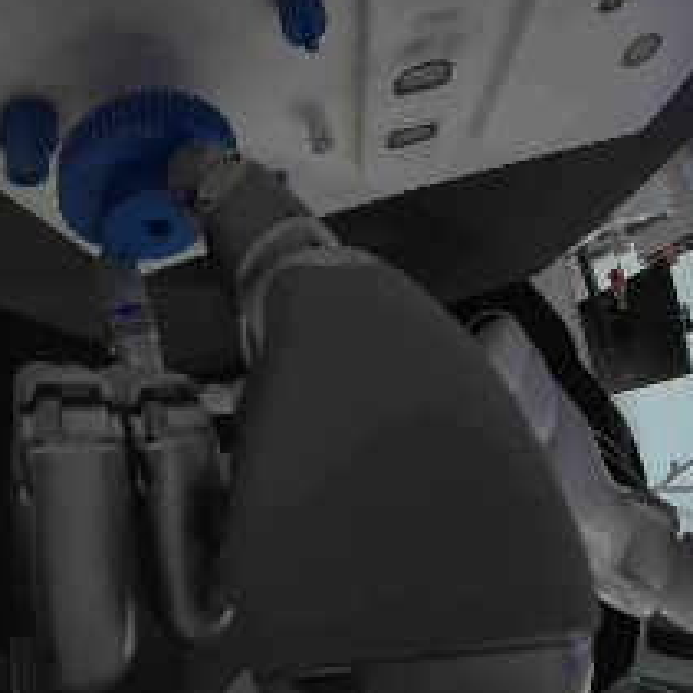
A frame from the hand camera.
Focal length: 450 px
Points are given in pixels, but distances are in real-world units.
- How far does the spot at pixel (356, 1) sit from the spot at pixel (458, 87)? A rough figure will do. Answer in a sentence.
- The direct distance between the spot at pixel (458, 87) and the spot at pixel (356, 1) works out to 67 mm.
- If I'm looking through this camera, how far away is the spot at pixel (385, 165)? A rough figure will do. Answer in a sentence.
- From where the picture was taken, the spot at pixel (385, 165) is about 229 mm away.
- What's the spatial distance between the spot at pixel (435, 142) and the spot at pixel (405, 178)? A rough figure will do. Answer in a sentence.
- The distance from the spot at pixel (435, 142) to the spot at pixel (405, 178) is 49 mm.
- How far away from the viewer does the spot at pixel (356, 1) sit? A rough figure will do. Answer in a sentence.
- In camera coordinates, the spot at pixel (356, 1) has a depth of 132 mm.
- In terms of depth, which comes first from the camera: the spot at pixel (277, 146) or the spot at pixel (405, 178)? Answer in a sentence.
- The nearer to the camera, of the spot at pixel (277, 146) and the spot at pixel (405, 178), is the spot at pixel (277, 146).
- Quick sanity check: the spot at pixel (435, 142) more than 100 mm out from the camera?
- Yes
